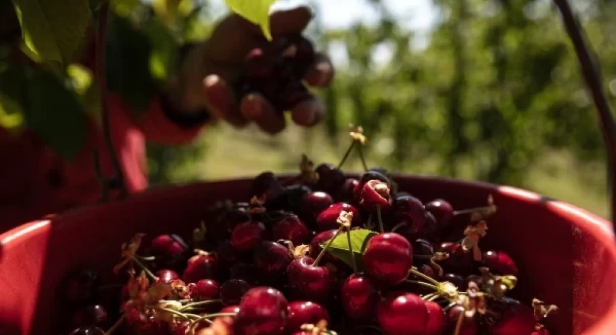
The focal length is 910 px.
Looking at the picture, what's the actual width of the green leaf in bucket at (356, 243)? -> Approximately 18 millimetres.
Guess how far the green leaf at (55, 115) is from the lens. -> Approximately 708 millimetres.
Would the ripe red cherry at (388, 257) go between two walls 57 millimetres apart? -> Yes.
